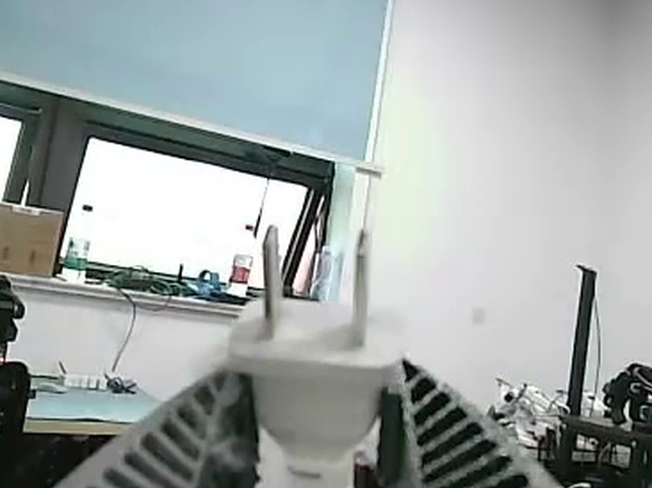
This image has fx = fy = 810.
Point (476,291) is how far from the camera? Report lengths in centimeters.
222.8 cm

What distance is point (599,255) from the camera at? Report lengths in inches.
97.0 in

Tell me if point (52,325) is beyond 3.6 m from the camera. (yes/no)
no

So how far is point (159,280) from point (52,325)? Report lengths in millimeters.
263 mm

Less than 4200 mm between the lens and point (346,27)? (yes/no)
yes

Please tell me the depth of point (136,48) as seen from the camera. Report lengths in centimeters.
171.4 cm

